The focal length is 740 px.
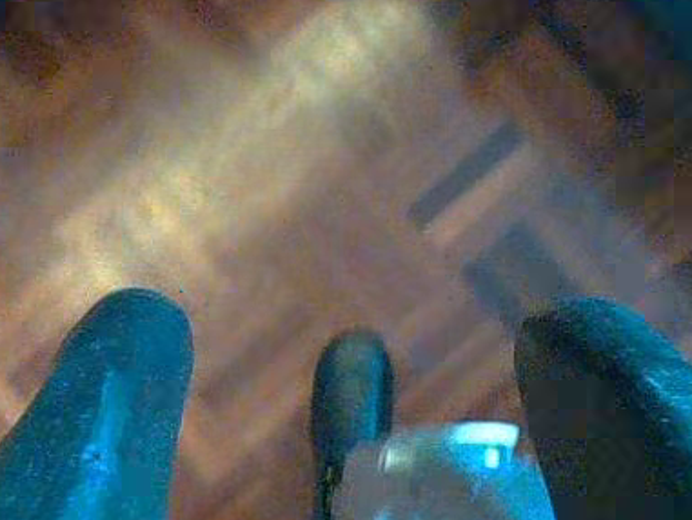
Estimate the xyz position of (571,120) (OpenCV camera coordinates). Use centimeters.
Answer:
(19.9, -12.3, 67.0)

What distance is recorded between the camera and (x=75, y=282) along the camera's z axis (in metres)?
0.656

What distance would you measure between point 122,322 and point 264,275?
1.900 ft

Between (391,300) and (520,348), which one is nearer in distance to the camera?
(520,348)

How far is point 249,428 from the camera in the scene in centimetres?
65.6

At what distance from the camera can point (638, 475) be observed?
0.071 m

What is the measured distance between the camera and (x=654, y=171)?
67.0cm

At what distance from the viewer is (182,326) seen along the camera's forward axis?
9.4 cm

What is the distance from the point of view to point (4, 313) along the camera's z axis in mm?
653

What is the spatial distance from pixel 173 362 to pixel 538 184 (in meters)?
0.619

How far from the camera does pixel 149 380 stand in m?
0.077

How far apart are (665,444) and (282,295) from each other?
60.0cm

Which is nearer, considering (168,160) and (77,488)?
(77,488)

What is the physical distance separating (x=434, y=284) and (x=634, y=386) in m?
0.593

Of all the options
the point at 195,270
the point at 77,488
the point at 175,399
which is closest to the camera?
the point at 77,488

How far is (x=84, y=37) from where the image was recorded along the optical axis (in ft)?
2.166

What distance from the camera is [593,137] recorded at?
670mm

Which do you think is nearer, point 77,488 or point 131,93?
point 77,488

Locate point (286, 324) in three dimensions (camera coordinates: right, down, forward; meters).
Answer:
(-0.055, 0.059, 0.660)

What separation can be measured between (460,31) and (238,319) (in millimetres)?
324

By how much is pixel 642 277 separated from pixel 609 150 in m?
0.117

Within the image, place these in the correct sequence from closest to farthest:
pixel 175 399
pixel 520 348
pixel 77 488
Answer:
pixel 77 488 < pixel 175 399 < pixel 520 348

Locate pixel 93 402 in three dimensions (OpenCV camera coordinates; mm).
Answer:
(-24, 13, 67)
